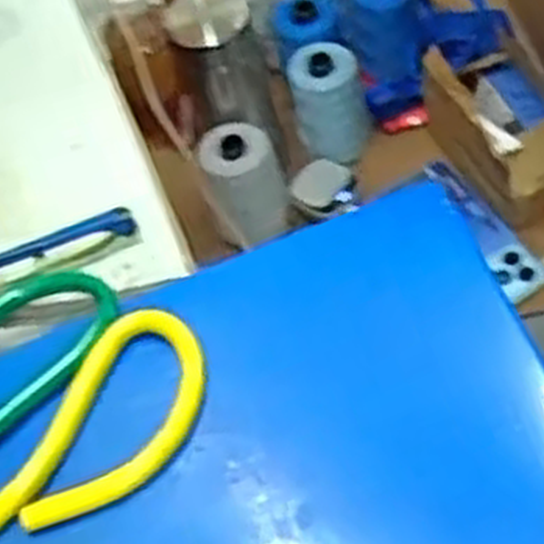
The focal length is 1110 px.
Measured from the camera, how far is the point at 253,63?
3.223ft

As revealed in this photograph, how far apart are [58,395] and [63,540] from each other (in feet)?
0.191

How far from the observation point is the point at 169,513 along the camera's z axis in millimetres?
456

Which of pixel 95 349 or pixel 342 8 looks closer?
pixel 95 349

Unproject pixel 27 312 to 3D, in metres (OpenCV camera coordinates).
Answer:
(-0.106, 0.016, 0.515)

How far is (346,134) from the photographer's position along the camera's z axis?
1.054 metres

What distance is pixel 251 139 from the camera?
967mm

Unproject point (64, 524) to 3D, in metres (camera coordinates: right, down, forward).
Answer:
(-0.077, 0.095, 0.456)

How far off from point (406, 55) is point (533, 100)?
0.507 feet

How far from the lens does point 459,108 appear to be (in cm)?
95.3

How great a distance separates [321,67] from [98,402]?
58.6cm

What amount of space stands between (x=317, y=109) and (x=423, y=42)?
151 mm

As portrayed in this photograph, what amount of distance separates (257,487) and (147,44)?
64.1cm

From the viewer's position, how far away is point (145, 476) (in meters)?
0.462

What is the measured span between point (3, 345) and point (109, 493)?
93 millimetres

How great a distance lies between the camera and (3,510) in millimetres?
460

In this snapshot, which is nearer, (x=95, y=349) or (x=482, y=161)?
(x=95, y=349)

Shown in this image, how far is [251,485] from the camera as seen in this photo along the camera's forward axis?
1.493 ft

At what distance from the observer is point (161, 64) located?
1023 mm

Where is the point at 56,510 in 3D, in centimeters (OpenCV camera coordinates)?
(-8.1, 9.0, 45.8)
